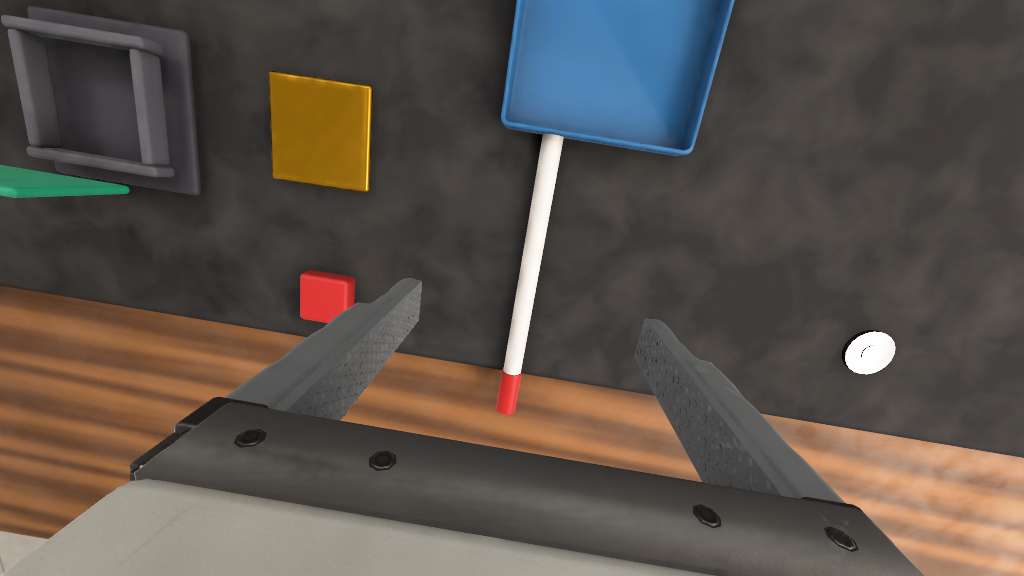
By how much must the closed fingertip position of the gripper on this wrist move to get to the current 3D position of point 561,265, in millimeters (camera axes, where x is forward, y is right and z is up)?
(113, 32, 36)

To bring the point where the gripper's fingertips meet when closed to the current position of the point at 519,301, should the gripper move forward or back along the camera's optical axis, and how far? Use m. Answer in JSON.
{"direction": "forward", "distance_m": 0.108}

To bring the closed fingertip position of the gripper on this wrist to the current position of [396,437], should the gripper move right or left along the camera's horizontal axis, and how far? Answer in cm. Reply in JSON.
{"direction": "left", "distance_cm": 3.2}

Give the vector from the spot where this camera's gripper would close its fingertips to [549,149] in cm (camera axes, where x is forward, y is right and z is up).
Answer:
(7.3, 1.8, 12.0)

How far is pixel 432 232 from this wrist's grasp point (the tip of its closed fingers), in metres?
0.149

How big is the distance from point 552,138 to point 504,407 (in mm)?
230

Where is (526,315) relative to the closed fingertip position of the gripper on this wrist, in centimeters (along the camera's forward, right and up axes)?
(11.1, 0.3, -0.6)

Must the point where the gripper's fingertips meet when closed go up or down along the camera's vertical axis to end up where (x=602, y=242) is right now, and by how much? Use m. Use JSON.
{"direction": "up", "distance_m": 0.055}

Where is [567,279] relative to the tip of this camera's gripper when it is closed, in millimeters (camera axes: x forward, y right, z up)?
(116, 38, 24)

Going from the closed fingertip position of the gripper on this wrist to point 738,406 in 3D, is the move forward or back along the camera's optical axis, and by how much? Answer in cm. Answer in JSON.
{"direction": "back", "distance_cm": 8.1}

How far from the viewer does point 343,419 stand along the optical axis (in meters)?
0.397

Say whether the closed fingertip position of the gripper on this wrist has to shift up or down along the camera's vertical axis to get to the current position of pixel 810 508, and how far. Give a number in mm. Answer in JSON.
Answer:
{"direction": "down", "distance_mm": 25}

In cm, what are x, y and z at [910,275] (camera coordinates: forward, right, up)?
(30.8, 32.5, 1.0)

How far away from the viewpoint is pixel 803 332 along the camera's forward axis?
1.068ft

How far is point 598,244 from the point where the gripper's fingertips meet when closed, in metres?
0.134

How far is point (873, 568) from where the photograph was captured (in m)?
0.062

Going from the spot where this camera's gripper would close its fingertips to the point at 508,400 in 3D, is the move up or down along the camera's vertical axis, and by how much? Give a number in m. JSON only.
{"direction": "down", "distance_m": 0.084}

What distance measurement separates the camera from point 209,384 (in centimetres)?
39.3
